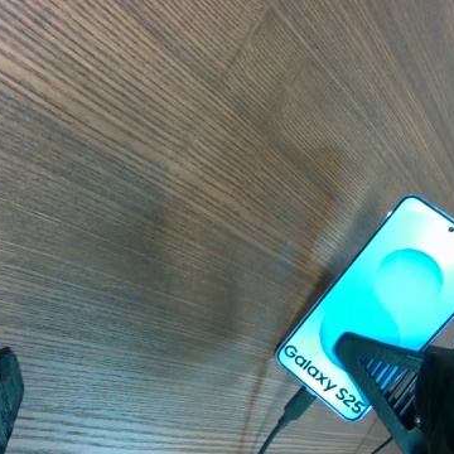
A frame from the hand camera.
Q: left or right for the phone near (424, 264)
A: right
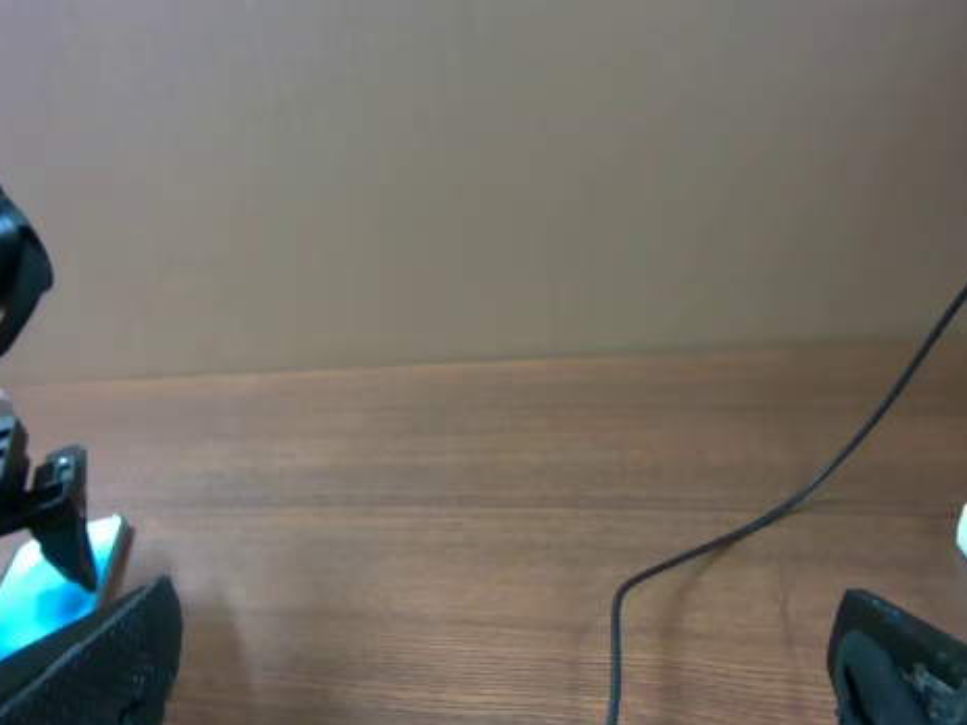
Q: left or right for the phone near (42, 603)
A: left
